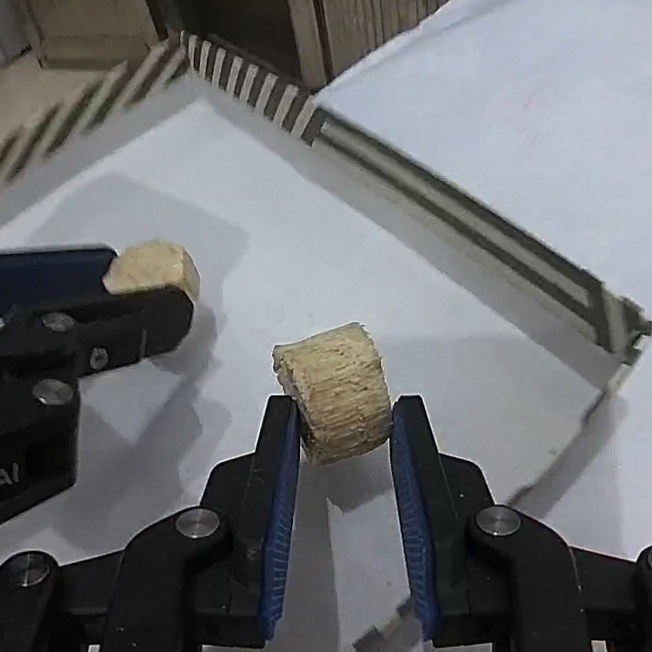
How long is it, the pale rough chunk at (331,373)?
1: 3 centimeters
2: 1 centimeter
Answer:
1
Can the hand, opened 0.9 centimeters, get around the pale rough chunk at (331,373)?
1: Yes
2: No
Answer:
2
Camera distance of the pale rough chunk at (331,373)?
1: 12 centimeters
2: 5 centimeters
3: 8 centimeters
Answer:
1
